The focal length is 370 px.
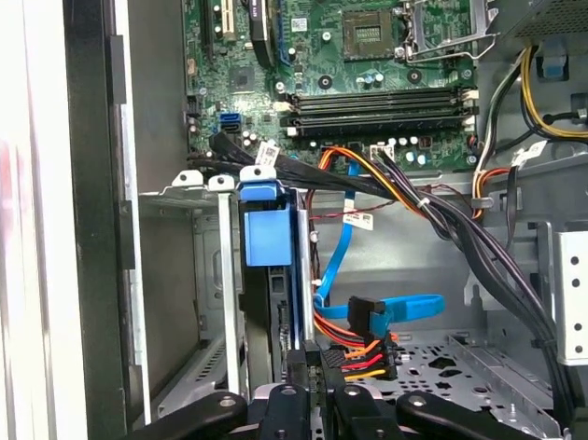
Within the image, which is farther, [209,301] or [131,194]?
[209,301]

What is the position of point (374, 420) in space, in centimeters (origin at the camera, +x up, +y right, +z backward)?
(-5.1, 2.1, -9.4)

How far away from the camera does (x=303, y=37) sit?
1.042ft

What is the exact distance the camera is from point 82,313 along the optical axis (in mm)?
163

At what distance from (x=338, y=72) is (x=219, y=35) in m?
0.105

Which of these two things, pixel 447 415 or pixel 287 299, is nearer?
pixel 447 415

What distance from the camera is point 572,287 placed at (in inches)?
6.53

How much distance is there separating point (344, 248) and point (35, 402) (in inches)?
13.00

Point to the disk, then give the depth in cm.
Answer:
(273, 295), 18.1 cm

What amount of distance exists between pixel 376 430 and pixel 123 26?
189 millimetres

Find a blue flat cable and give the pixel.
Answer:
[334,262]

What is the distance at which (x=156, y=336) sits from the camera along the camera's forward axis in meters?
0.226

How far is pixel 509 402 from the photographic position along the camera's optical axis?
0.697ft

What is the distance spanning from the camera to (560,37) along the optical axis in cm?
28.6

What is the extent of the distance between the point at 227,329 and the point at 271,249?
0.148 ft

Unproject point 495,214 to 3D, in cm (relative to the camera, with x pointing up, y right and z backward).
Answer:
(0.4, 14.7, -27.1)

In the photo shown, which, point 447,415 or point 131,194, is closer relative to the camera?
point 447,415

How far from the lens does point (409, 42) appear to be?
0.310 meters

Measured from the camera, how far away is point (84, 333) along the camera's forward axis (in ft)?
0.533
